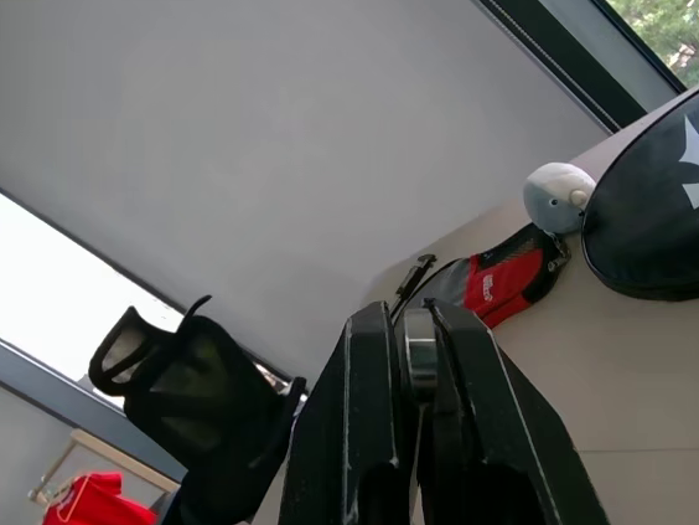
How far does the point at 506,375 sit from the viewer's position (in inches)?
2.73

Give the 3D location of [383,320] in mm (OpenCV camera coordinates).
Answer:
(6, 10, 82)

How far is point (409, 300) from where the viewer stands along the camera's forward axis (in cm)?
70.9

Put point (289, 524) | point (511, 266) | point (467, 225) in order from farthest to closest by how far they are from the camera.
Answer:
point (467, 225)
point (511, 266)
point (289, 524)

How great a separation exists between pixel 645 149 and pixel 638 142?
0.95 inches

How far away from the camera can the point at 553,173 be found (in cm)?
47.6

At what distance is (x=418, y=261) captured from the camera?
0.797 meters

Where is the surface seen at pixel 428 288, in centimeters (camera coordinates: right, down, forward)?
(10.7, 3.6, 66.6)

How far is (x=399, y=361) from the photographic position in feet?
0.243

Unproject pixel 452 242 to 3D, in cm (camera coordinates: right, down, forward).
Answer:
(16.2, -3.1, 76.8)

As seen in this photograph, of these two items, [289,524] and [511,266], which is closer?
[289,524]

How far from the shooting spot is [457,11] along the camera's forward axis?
0.798 metres

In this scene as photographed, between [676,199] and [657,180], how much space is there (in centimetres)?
3.8

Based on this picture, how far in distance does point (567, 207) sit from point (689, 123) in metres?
0.117

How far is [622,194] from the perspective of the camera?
0.415 metres

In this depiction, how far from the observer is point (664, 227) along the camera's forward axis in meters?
0.348

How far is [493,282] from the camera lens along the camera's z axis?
0.523 m

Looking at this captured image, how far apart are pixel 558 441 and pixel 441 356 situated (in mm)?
20

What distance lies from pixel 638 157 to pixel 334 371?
1.485 ft

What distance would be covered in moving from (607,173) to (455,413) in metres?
0.464

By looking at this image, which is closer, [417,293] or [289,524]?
[289,524]

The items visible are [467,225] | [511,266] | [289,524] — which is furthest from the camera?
[467,225]
